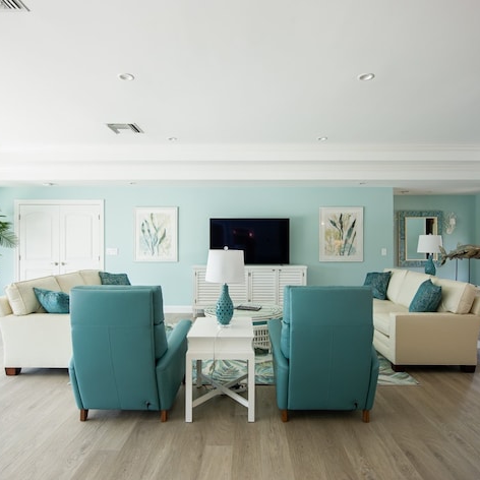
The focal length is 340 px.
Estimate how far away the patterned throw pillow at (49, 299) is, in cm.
335.2
